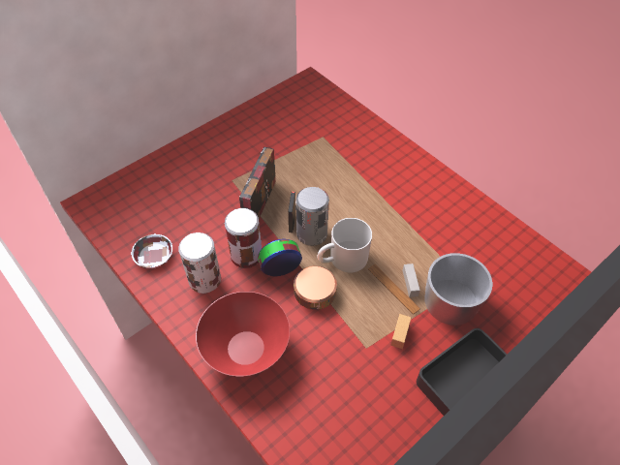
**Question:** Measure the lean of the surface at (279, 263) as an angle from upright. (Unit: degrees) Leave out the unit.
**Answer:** 0

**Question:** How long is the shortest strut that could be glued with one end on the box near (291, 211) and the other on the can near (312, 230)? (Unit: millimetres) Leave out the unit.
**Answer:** 8

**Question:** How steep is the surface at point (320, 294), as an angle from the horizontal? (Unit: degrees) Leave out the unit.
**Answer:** 1

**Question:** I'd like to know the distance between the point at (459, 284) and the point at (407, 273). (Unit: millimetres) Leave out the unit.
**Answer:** 110

